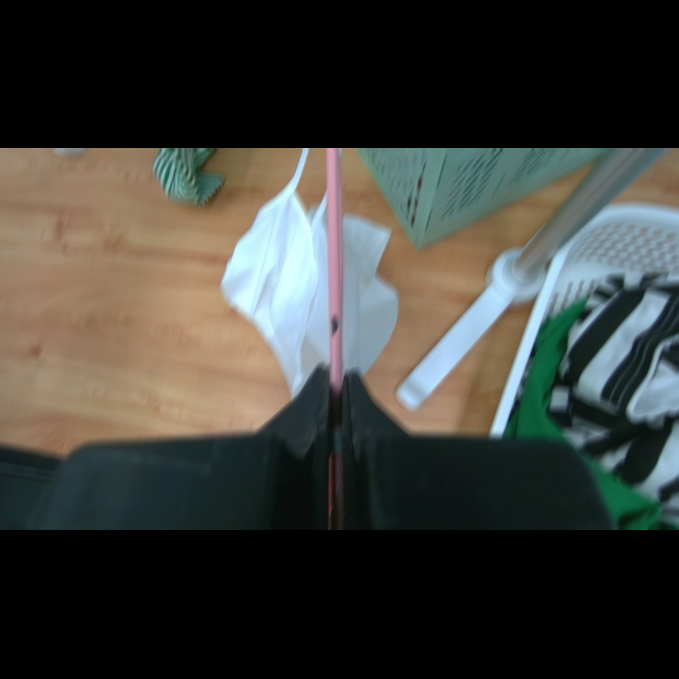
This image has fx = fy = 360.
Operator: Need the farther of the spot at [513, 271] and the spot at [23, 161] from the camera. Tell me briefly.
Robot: The spot at [23, 161], I'd say.
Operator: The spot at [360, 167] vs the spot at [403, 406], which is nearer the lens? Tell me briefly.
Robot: Closer: the spot at [403, 406]
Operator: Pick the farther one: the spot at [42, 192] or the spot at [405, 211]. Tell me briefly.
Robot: Farther: the spot at [42, 192]
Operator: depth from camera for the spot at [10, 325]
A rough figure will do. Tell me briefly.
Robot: Approximately 0.46 meters.
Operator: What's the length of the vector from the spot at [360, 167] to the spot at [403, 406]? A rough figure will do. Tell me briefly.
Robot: Estimated: 0.31 meters.
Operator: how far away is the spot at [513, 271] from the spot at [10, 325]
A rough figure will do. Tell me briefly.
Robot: Looks like 0.62 meters.
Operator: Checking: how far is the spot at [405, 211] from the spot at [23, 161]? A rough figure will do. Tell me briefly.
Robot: Best guess: 0.55 meters.
